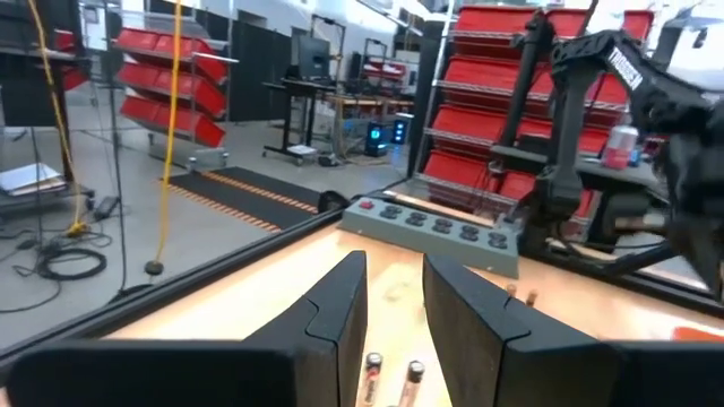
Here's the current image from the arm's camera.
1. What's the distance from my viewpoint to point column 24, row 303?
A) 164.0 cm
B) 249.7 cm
A
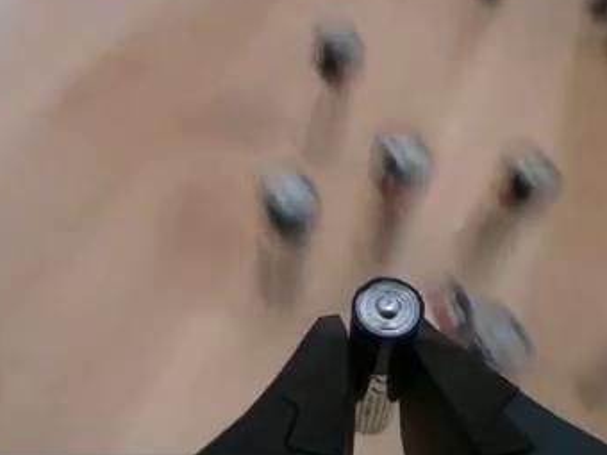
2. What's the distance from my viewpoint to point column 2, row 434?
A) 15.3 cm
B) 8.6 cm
A
